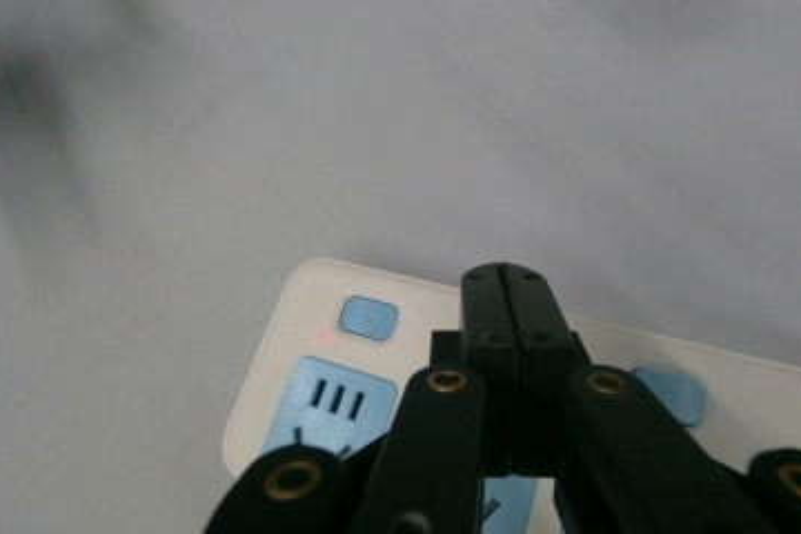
will need to grip one of the blue buttons, how wide is it
Answer: 1.2 cm
Can you tell how far the strip is from the camera?
Answer: 14.9 cm
